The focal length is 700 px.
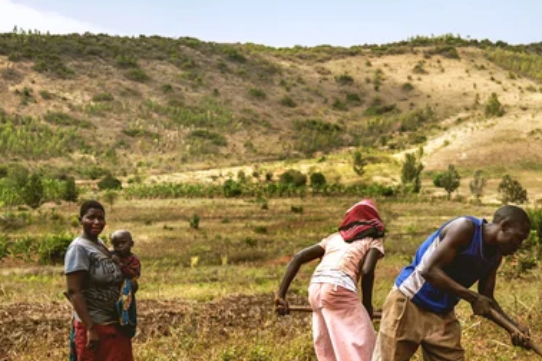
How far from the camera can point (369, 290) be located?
495 centimetres

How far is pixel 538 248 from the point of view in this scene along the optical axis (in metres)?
19.5

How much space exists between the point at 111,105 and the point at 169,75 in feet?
40.1

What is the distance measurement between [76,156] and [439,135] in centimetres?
3345

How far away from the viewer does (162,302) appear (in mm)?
13104

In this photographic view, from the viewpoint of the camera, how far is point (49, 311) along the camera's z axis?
12403 millimetres

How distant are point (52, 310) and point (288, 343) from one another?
5.63 meters

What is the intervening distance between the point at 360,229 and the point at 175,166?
53703 mm

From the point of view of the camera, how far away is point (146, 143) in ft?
208

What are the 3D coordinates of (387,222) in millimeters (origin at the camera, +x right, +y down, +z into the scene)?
(5120, 1848, 30150)

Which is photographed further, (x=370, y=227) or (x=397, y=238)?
(x=397, y=238)

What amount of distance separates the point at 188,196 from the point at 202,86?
42.3 metres

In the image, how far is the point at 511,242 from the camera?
4008mm

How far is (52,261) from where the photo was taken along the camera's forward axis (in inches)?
866

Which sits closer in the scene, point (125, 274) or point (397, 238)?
point (125, 274)

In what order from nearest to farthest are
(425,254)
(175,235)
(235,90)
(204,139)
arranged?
(425,254), (175,235), (204,139), (235,90)

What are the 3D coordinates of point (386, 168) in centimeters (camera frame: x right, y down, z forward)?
(889, -95, 5318)

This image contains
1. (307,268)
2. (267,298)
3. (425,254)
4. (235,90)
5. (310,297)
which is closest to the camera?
(425,254)

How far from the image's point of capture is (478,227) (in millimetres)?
4156

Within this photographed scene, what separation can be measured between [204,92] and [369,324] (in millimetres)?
75265

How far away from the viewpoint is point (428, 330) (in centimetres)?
429

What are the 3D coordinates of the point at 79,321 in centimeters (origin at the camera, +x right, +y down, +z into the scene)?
(-137, 102, 509)

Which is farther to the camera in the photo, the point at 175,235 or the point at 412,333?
the point at 175,235
